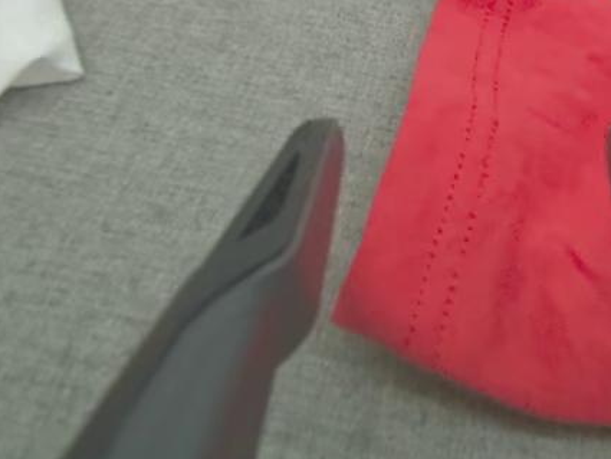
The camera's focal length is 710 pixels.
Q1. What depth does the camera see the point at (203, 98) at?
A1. 175 mm.

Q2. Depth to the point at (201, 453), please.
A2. 71 mm.

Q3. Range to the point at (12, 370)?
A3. 146 mm.

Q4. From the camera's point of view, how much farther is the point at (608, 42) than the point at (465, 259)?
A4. 31 mm.

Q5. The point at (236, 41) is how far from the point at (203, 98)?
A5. 20 mm.

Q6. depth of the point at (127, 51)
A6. 185 mm.

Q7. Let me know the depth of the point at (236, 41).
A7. 185 mm.

